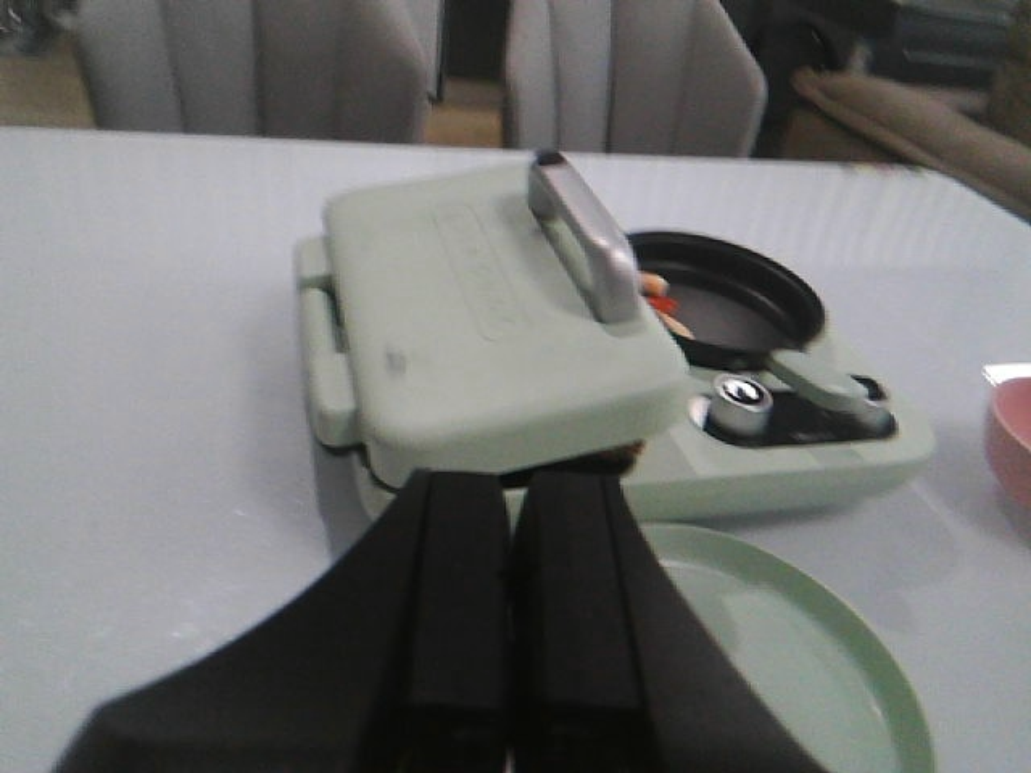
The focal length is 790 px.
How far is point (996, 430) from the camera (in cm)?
50.2
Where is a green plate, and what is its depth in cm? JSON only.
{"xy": [814, 661], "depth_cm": 39.4}
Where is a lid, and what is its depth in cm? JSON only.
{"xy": [509, 350], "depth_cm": 39.5}
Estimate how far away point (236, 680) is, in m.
0.066
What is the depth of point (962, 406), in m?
0.626
